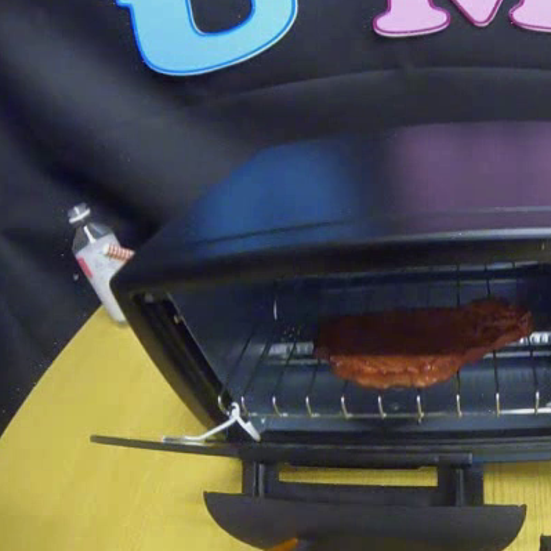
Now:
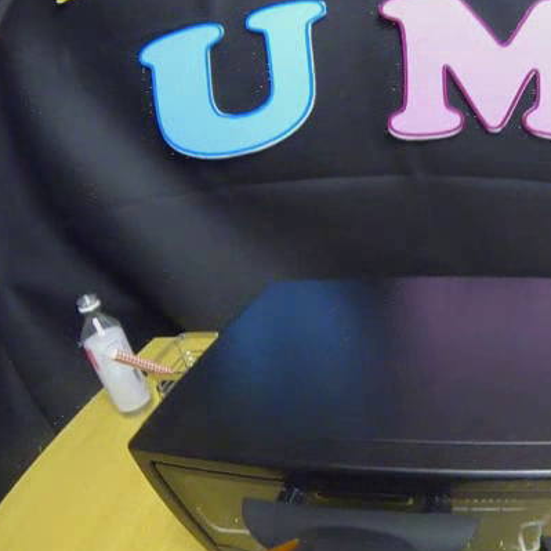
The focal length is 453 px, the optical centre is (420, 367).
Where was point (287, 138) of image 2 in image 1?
[272, 46]
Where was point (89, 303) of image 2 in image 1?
[78, 212]
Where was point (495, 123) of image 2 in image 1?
[481, 18]
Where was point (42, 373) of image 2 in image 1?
[37, 311]
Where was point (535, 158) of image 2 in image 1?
[524, 50]
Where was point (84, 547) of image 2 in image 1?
[82, 456]
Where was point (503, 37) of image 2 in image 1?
out of view
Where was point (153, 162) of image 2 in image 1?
[137, 87]
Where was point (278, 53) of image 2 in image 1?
out of view
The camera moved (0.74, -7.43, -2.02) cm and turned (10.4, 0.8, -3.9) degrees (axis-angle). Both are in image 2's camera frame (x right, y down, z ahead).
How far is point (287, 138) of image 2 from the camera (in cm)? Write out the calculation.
Match in image 1: (272, 46)
Lens distortion: too large to triangulate
Depth by eye: about 64.2 cm
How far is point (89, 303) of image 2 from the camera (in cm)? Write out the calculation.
Match in image 1: (78, 212)
Lens distortion: too large to triangulate
Depth by eye: about 46.2 cm
